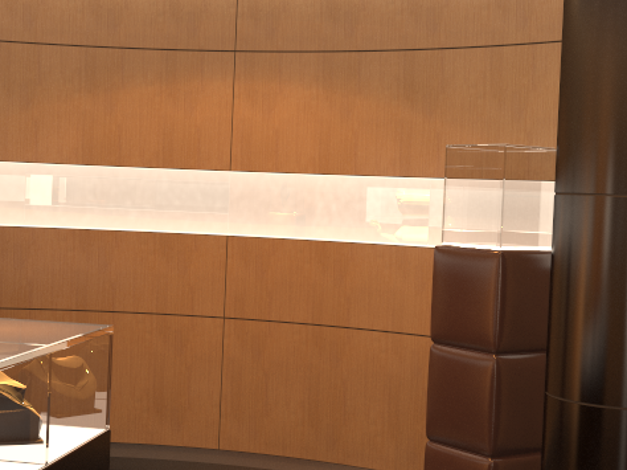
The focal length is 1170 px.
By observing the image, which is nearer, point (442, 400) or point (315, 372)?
point (442, 400)

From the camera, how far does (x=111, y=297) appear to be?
7.37 m

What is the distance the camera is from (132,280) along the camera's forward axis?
737 centimetres

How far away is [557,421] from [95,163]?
3629 millimetres

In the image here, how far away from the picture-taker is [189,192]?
7349 millimetres

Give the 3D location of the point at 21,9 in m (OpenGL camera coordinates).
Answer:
(-1.82, 1.40, -7.22)

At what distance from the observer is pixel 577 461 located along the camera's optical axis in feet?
15.7

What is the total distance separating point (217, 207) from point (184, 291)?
57cm

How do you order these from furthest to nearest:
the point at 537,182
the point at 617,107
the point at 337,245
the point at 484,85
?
1. the point at 337,245
2. the point at 484,85
3. the point at 537,182
4. the point at 617,107

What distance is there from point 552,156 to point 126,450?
3.40 meters

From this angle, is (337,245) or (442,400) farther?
(337,245)

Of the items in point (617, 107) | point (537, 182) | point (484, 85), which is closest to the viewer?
point (617, 107)

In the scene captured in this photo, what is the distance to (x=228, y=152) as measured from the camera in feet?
24.0

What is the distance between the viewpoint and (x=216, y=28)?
7.30 meters

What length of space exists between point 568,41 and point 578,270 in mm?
944

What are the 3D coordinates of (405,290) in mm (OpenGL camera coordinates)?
(538, -326, -6933)

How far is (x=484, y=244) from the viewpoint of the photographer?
223 inches

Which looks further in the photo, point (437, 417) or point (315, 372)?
point (315, 372)

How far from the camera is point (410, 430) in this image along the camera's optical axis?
6922 mm

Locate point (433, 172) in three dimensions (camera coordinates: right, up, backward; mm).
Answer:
(691, 361, -6835)

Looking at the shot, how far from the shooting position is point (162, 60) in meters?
7.33

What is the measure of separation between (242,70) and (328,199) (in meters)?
0.97

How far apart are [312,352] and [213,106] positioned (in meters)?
1.65
